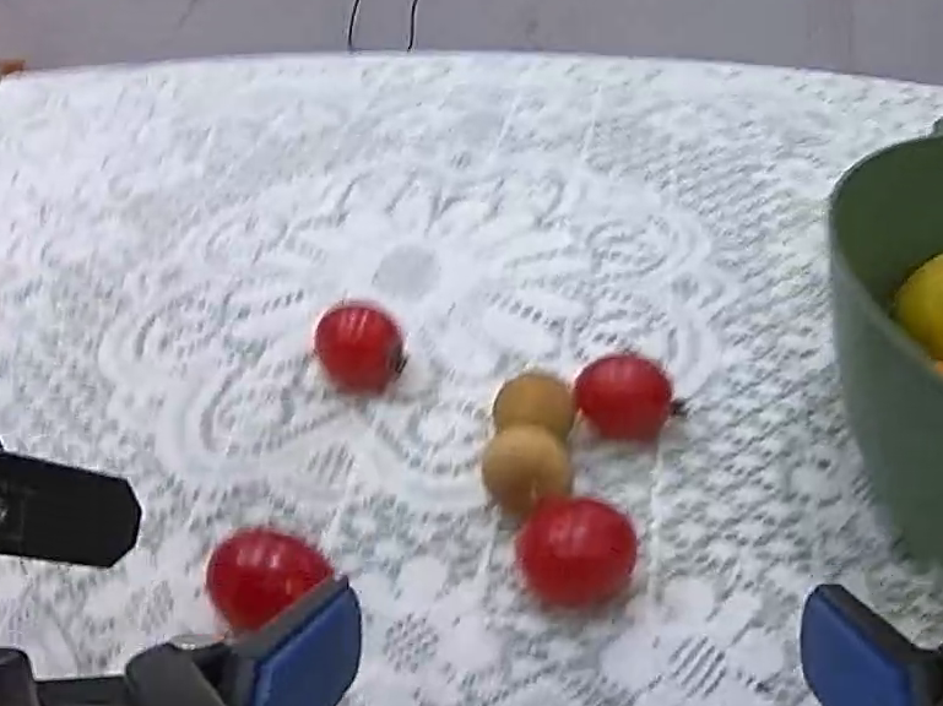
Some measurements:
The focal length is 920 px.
To find the red fruit near x=260, y=570 in the image after spotting the tomato near x=573, y=548, should I look right or left?
=> left
To push the tomato near x=573, y=548 closer to the red fruit near x=260, y=570, which way in the camera image should the gripper shove it, right or left?
=> left
